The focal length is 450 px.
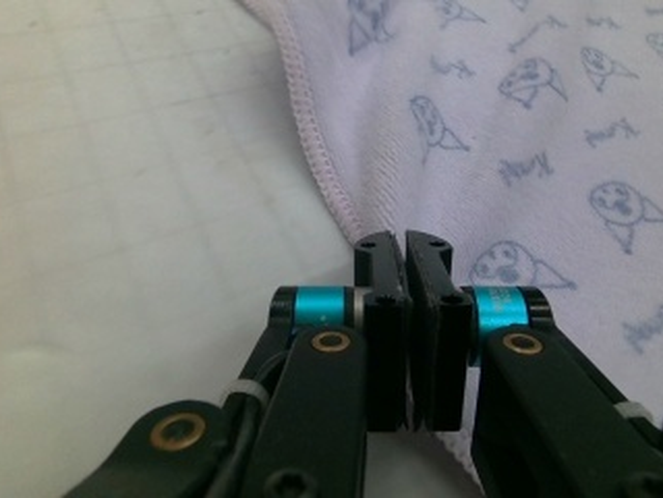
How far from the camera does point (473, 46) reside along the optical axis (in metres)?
0.199

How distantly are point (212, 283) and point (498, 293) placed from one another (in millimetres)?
69

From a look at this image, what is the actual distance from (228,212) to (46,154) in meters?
0.054

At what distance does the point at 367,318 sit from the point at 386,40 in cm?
14.7

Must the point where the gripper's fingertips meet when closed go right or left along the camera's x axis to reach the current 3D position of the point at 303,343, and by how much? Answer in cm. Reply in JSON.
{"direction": "left", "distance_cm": 2.0}

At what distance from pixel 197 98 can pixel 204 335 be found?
82 mm

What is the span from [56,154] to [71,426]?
0.250ft

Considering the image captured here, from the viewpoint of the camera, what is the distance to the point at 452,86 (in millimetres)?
181

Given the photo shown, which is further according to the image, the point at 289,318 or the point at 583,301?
the point at 583,301

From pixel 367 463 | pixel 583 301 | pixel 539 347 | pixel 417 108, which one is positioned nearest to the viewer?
pixel 539 347

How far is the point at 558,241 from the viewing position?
134 millimetres

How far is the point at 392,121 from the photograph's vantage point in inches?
6.17

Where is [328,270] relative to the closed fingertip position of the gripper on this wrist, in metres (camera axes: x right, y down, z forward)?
(-0.016, -0.002, 0.008)

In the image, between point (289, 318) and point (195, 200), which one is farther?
point (195, 200)

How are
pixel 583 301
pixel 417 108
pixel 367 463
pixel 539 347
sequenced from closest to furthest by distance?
pixel 539 347, pixel 367 463, pixel 583 301, pixel 417 108

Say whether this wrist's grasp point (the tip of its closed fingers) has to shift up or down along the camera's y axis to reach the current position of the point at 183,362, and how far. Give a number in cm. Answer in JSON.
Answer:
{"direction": "down", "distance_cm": 1.8}

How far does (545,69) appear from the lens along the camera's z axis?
0.202 meters

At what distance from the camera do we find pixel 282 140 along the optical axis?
0.143m

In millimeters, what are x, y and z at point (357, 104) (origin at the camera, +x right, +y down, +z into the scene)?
(10, -53, 164)

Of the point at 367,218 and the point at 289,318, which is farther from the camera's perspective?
the point at 367,218

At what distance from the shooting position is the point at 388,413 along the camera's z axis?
8.1 centimetres

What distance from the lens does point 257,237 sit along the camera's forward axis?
0.406 ft

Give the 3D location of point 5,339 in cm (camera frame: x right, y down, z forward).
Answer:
(-7.1, 2.0, 10.1)

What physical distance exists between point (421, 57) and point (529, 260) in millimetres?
104

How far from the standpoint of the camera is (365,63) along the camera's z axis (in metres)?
0.177

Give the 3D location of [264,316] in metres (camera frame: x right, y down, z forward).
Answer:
(-0.016, 0.017, 0.112)

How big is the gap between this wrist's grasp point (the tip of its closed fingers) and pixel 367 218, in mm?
17
